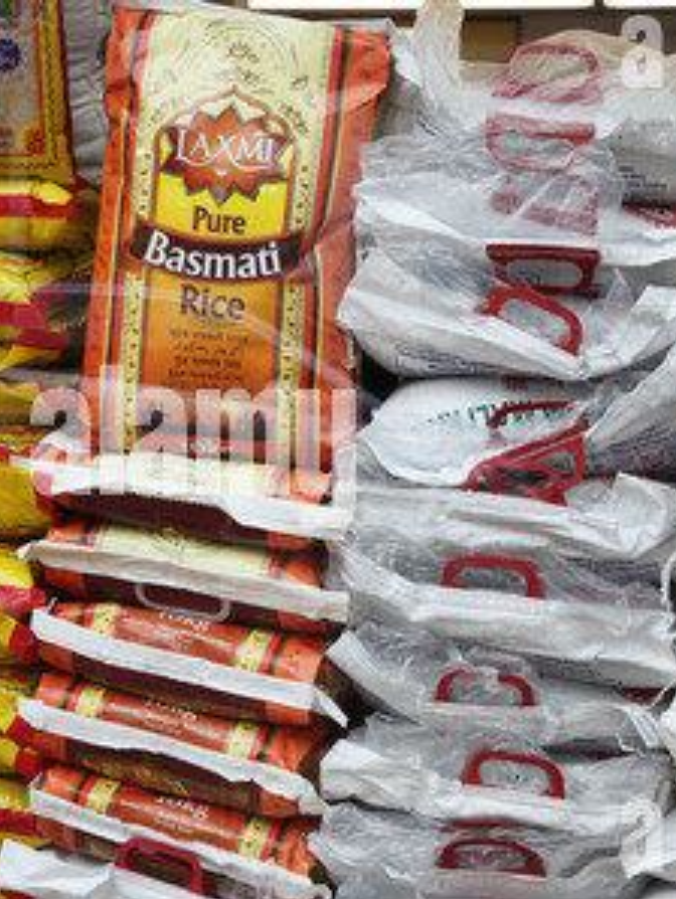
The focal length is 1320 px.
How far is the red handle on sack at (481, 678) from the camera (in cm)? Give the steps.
Edges: (435, 687), (534, 692)
Real size ≈ 12.6 cm
Size in the image = sqrt((534 - 435)^2 + (692 - 687)^2) = 99 px
Distance = focal length * real size / size in the image = 1320 * 12.6 / 99 = 168.0 cm
